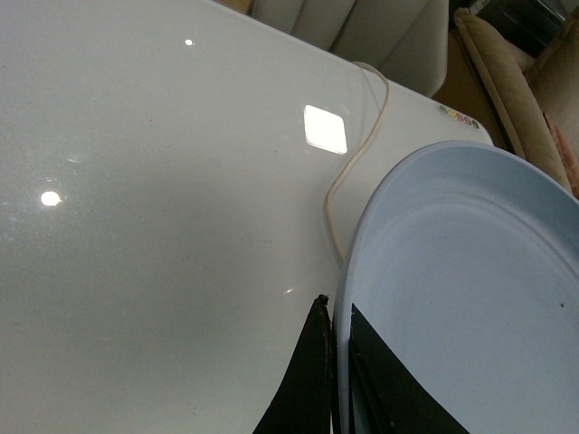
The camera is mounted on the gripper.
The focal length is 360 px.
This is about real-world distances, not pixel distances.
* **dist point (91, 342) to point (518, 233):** 30.8cm
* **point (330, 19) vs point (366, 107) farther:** Point (330, 19)
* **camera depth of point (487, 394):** 12.9cm
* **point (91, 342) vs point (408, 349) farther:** Point (91, 342)
